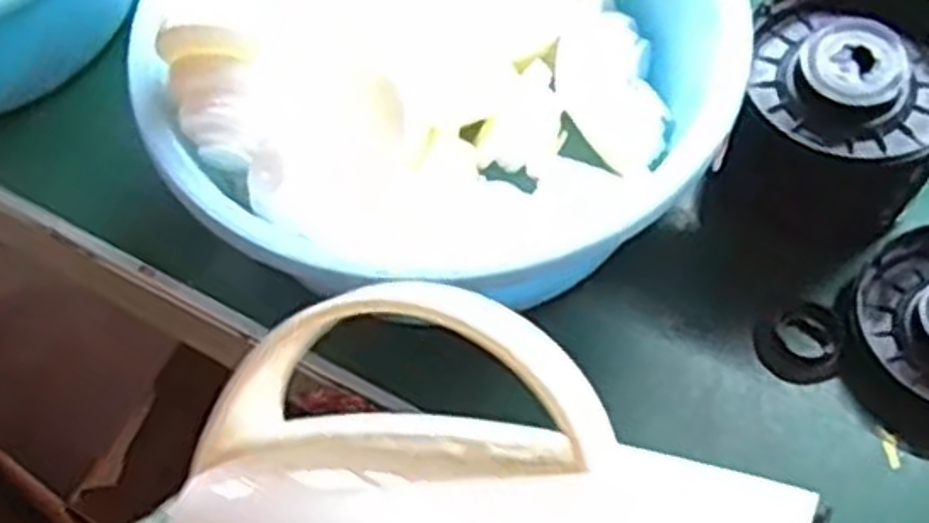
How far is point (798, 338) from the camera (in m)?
0.671
